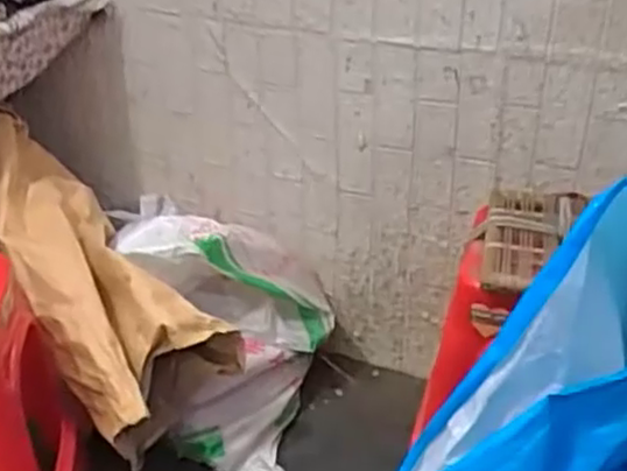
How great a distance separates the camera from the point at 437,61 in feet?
4.593

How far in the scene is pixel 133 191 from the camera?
171.3cm

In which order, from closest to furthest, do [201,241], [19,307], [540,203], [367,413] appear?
[19,307], [540,203], [201,241], [367,413]

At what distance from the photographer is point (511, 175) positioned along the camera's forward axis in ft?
4.794

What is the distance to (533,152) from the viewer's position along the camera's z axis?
141.7 centimetres

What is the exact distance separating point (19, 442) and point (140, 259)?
40.7 cm

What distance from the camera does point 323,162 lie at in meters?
1.551

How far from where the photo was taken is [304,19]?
139.3cm

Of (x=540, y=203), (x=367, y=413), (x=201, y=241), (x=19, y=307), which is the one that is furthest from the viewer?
(x=367, y=413)

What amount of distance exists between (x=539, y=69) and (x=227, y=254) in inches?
25.50

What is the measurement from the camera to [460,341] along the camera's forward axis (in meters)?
1.129

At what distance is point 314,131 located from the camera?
1.518 metres

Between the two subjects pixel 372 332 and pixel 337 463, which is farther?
pixel 372 332

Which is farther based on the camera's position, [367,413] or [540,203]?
[367,413]

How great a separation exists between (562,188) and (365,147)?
369mm

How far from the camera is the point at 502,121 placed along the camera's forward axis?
139.4cm

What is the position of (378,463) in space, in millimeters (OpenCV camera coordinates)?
(122, 430, 1487)

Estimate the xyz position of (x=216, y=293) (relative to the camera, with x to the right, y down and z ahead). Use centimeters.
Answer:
(-18.4, 10.9, 149.6)

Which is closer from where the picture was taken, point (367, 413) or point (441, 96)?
point (441, 96)

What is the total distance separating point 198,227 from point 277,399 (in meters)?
0.361

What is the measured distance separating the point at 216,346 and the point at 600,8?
0.836 meters

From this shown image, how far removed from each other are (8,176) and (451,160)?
804 mm

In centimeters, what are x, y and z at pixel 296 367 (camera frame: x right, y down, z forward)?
(-3.3, 26.1, 156.1)
